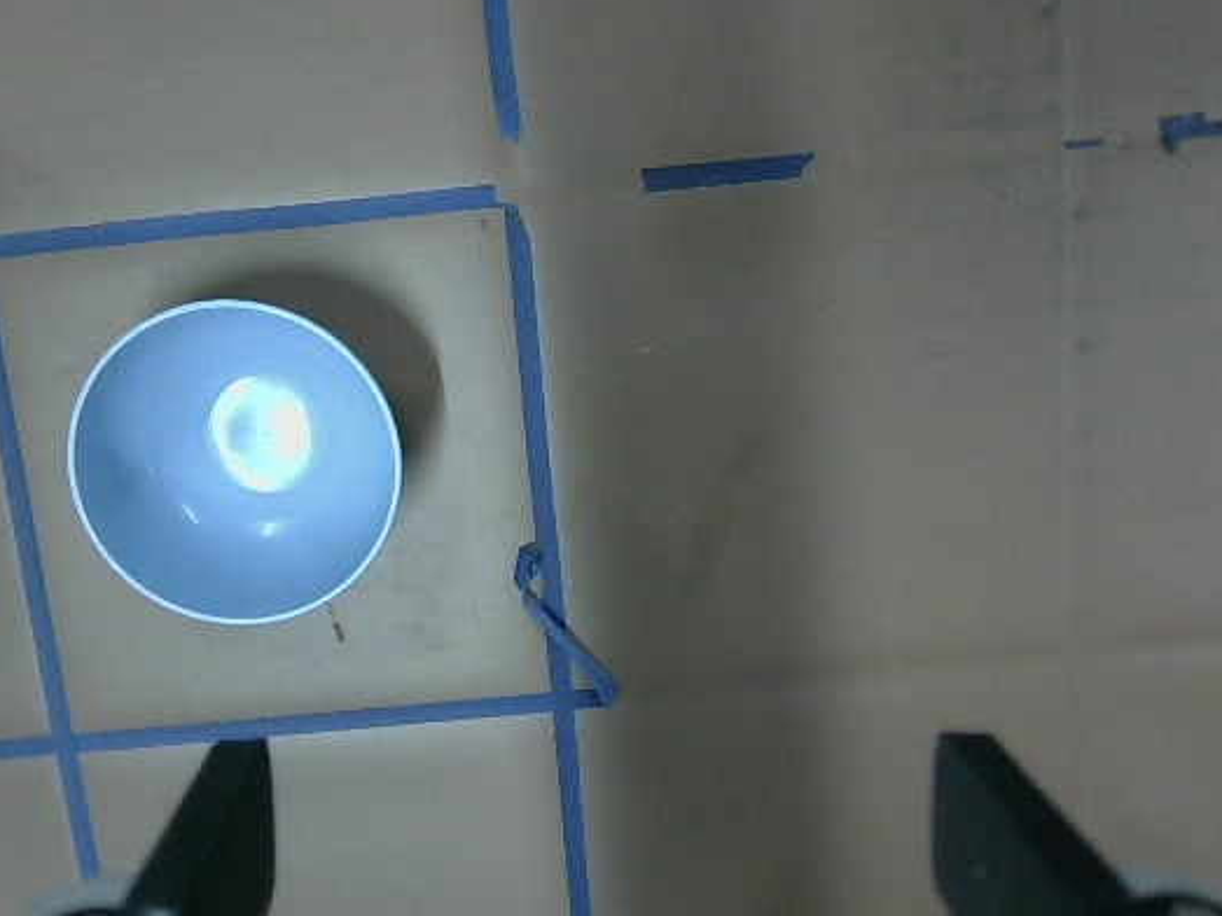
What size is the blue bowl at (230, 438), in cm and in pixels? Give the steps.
Physical span ≈ 13.8 cm
Edge pixels: (116, 344), (352, 580)
Span in pixels = √((352 - 116)² + (580 - 344)²) = 334 px
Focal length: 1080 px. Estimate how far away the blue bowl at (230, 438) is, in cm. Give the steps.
Distance from the camera = focal length × physical span / span in pixels = 1080 × 13.8 / 334 = 44.6 cm
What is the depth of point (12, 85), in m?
0.466
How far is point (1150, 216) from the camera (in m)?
0.469
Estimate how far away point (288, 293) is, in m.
0.485
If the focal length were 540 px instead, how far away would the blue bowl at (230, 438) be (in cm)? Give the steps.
Distance from the camera = focal length × physical span / span in pixels = 540 × 13.8 / 334 = 22.3 cm
